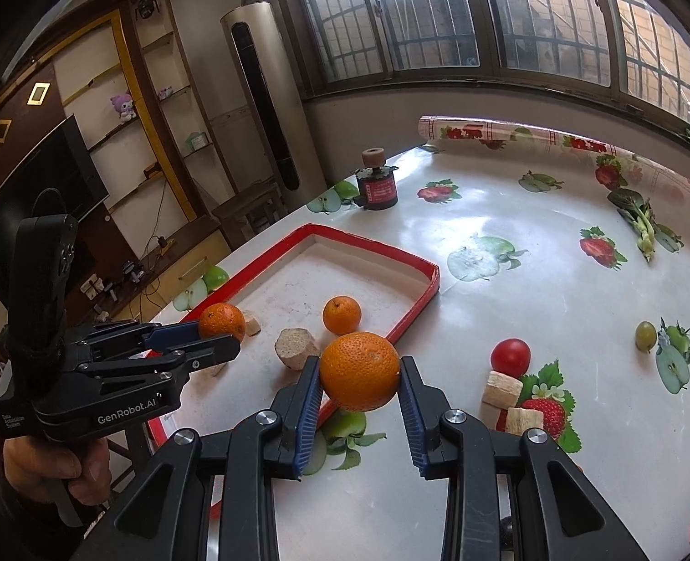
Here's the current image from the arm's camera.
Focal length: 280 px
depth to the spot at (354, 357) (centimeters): 10.8
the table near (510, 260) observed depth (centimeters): 27.5
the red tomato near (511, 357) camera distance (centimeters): 17.5
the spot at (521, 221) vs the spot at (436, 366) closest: spot at (436, 366)
